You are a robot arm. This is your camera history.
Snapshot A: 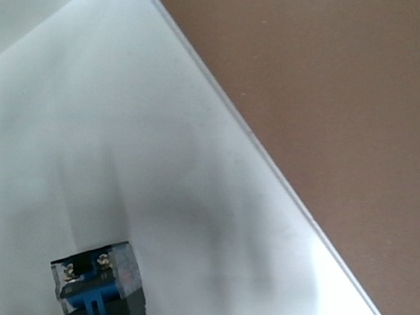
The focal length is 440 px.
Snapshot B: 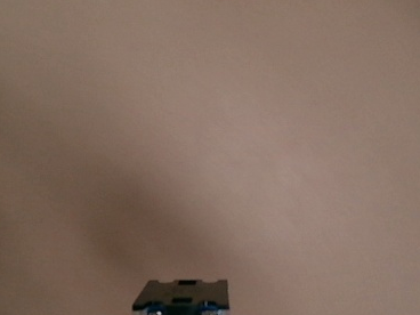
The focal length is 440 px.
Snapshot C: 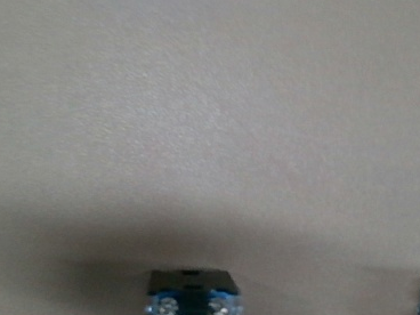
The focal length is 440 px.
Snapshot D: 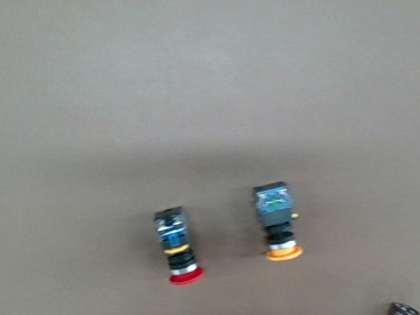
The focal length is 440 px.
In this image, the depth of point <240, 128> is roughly 18.5 inches.
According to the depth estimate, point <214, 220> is 19.0 inches from the camera.
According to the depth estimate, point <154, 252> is 19.1 inches from the camera.
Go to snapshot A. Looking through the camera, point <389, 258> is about 13.6 inches away.
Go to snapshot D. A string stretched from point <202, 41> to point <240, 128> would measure 3.7 inches.
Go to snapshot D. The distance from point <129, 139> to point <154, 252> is 5.0 inches.
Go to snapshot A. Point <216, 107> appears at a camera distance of 8.9 inches.
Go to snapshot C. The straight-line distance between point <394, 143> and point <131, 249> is 4.3 inches.
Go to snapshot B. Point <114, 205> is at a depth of 16.2 inches.
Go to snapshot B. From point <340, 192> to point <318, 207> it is 1.0 inches.
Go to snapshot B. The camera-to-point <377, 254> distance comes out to 16.2 inches.
